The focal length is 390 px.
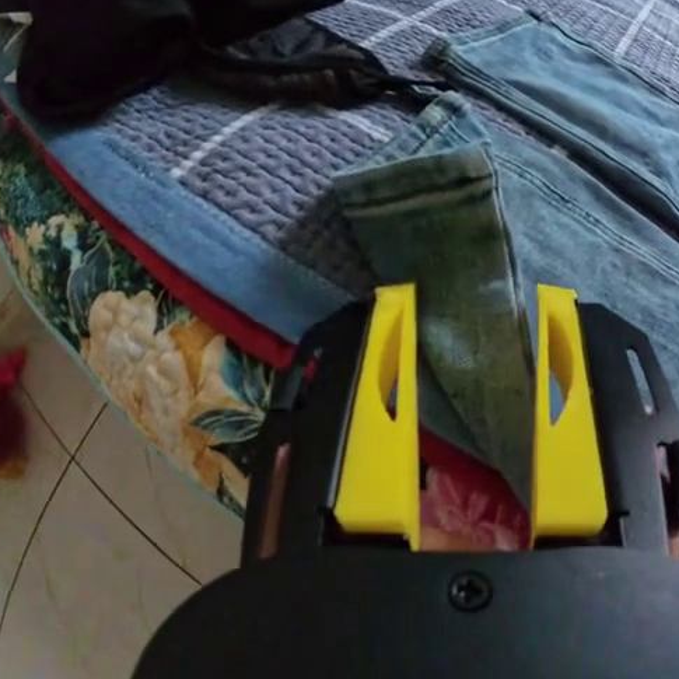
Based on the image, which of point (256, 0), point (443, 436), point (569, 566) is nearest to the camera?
point (569, 566)

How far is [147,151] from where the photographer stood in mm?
231

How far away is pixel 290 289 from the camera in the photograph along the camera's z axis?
7.62 inches

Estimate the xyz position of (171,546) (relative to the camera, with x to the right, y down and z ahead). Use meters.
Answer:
(-0.328, 0.371, 0.663)

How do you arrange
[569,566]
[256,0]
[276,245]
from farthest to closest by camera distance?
[256,0] > [276,245] > [569,566]

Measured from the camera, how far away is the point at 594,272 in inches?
7.18

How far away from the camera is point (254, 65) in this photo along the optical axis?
0.238 metres

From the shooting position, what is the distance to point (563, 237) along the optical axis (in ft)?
0.622

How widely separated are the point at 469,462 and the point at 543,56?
36.2cm

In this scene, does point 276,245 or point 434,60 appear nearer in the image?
point 276,245

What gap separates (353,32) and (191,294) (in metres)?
0.267

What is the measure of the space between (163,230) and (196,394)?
0.087 meters

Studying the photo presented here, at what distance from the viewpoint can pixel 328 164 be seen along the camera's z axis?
8.68 inches

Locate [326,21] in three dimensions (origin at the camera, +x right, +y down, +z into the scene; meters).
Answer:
(-0.034, -0.286, 0.295)

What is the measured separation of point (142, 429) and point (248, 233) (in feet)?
0.411

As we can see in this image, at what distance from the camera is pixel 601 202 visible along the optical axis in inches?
7.88

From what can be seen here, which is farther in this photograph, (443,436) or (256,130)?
(256,130)

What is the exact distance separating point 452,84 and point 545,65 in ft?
0.378

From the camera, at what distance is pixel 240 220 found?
208mm

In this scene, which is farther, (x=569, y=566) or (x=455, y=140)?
(x=455, y=140)

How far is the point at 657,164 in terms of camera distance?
207 mm

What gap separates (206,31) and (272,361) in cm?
26.6

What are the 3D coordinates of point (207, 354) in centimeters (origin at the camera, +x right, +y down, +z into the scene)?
(-6.6, 0.8, 19.7)
